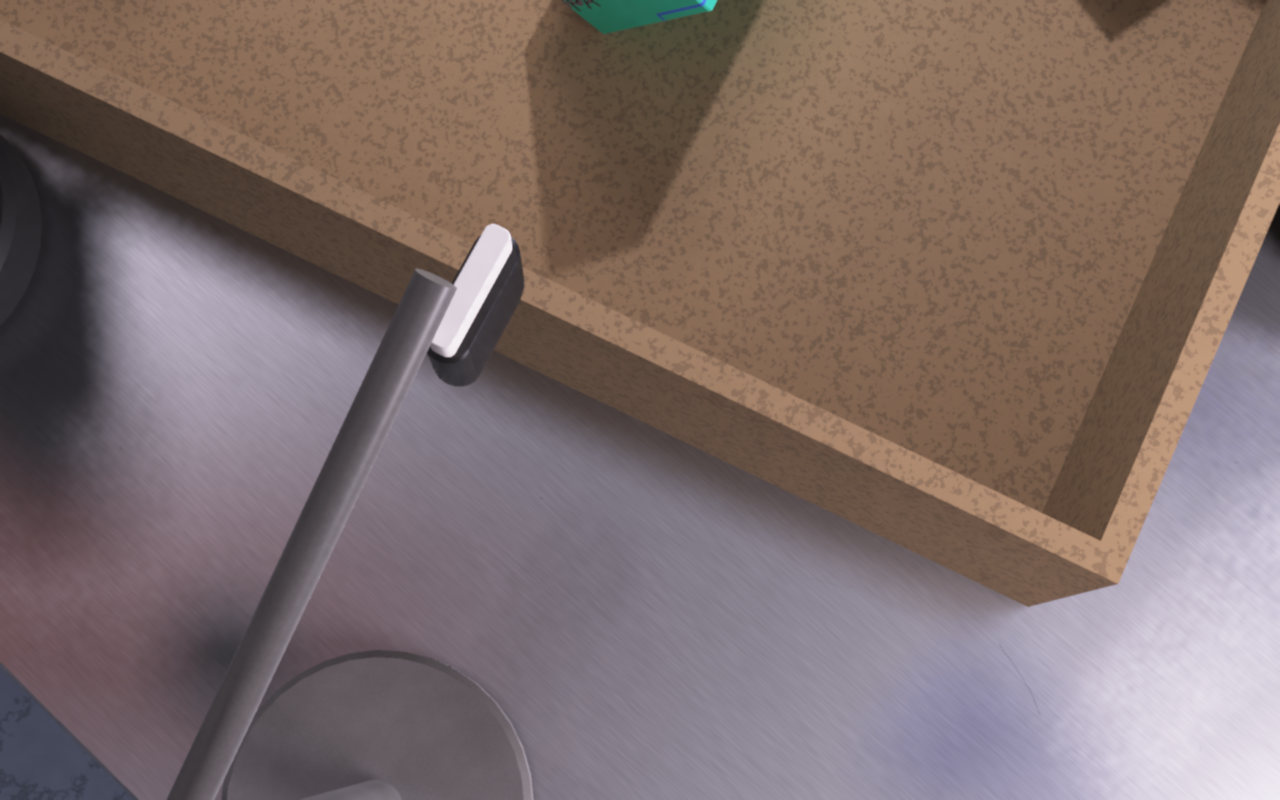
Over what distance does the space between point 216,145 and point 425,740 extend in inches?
9.67

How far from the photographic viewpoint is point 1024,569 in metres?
0.556

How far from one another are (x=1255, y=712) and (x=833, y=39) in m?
0.340

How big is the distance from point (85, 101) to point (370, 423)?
32.5 centimetres

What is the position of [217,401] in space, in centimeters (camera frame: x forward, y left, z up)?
(64.1, 18.2, -0.1)

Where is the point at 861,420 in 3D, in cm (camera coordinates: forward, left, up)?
(63.6, -9.4, -0.9)

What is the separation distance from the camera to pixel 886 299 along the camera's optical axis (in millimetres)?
647

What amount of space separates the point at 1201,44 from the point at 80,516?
533 mm

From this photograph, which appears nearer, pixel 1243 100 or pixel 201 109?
pixel 1243 100

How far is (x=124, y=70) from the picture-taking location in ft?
2.193

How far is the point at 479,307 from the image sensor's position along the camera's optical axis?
1.041ft

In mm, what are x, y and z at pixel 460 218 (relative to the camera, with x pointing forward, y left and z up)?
(654, 79, 80)

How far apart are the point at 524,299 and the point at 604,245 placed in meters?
0.132

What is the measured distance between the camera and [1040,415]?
637mm

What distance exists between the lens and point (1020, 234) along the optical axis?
0.653m

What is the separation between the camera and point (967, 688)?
0.617 metres

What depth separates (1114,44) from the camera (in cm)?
67.1

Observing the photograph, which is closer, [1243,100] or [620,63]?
[1243,100]

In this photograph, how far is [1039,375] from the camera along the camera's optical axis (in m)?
0.640

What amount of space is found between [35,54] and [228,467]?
185 millimetres
